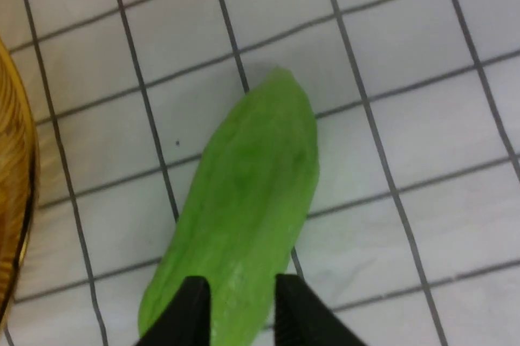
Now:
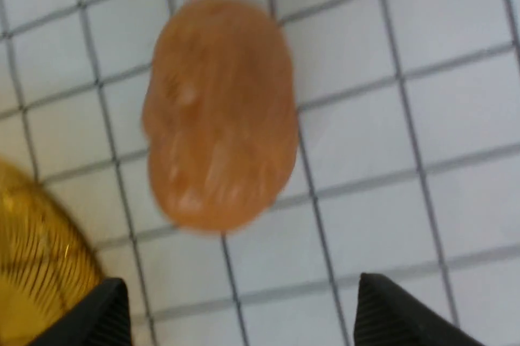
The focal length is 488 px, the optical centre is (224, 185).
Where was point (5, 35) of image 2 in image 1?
out of view
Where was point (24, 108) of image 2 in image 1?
out of view
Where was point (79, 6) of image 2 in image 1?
out of view
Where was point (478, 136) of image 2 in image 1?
out of view
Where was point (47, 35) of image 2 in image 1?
out of view
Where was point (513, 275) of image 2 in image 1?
[400, 33]
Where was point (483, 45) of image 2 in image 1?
out of view
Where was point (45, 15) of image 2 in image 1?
out of view
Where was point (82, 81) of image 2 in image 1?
out of view
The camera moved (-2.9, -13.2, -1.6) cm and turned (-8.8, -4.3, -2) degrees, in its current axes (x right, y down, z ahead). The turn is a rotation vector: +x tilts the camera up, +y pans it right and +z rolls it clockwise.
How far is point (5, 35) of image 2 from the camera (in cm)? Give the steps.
In image 1: out of view, so can't triangulate
Depth by eye ≈ 26.8 cm
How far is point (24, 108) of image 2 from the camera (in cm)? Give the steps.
In image 1: out of view, so can't triangulate
Depth by eye ≈ 26.6 cm
